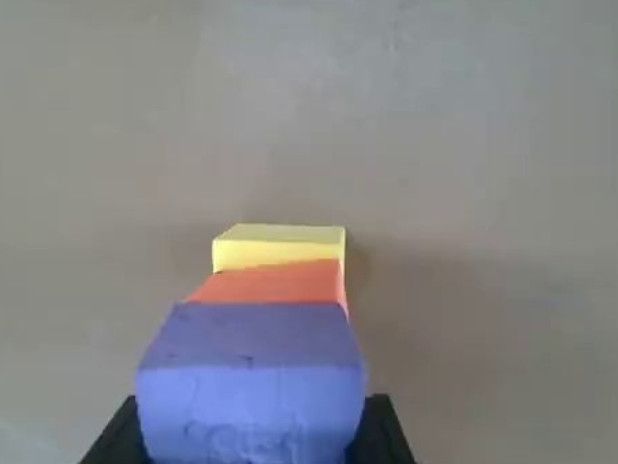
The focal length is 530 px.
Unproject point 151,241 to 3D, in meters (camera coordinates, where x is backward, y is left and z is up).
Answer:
(-0.311, 0.094, -0.006)

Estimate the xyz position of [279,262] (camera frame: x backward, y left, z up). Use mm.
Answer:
(-249, 14, -14)

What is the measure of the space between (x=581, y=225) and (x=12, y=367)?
0.35 m

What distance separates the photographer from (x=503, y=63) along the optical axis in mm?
279

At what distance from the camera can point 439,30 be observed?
280mm

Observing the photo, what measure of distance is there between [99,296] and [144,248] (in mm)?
43

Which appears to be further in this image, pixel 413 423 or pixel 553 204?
pixel 413 423

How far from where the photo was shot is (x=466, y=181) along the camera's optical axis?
0.29m

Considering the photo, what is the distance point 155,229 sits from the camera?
0.31 meters

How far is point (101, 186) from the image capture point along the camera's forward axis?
308 mm

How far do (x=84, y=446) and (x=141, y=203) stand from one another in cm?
16.8

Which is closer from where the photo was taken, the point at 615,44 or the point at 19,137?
the point at 615,44

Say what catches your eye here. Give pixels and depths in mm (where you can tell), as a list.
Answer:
- purple cube [252, 422]: 115 mm
- red cube [267, 285]
- yellow cube [278, 244]: 249 mm

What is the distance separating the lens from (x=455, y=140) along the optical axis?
0.29 m

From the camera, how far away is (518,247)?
0.29m

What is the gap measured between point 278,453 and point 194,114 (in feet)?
0.73

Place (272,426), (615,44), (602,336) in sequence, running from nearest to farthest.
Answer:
1. (272,426)
2. (615,44)
3. (602,336)

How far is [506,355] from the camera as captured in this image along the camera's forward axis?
304 mm
